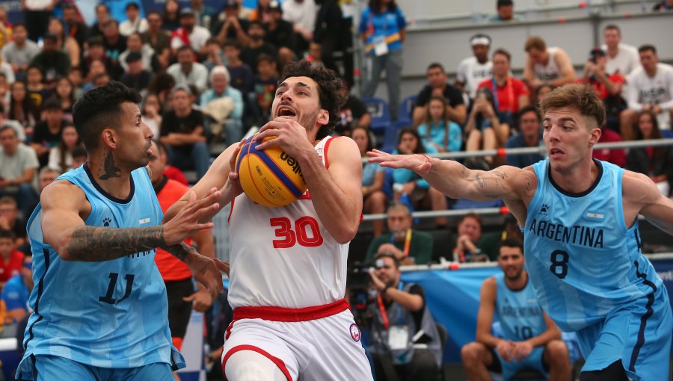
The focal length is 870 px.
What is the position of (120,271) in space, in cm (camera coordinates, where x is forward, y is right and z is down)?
(513, -128, 48)

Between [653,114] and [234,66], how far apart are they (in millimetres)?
7243

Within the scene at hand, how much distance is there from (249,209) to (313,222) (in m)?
0.39

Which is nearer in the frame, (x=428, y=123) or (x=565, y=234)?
(x=565, y=234)

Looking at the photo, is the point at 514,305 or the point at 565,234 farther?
the point at 514,305

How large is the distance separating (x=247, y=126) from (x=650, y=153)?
6508 mm

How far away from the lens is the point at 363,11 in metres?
16.3

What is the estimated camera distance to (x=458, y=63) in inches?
681

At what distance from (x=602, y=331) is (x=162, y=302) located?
289 cm

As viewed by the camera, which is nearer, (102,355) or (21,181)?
(102,355)

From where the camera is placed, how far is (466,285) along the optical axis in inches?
399

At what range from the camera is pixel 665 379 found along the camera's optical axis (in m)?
5.79

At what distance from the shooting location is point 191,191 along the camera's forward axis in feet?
16.7

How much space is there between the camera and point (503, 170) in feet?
19.1

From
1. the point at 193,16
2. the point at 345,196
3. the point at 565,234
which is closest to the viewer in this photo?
the point at 345,196

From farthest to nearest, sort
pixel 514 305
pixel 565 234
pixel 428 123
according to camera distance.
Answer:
pixel 428 123, pixel 514 305, pixel 565 234

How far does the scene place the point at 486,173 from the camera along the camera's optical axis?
5.74 metres

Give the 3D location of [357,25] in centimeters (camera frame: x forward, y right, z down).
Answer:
(1761, 42, -336)

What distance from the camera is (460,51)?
56.6 feet

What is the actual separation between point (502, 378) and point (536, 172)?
4.02 meters

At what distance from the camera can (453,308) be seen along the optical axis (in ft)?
33.4

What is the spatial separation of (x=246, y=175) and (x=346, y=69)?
41.2 ft

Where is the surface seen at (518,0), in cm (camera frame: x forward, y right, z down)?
(1770, 371, -388)
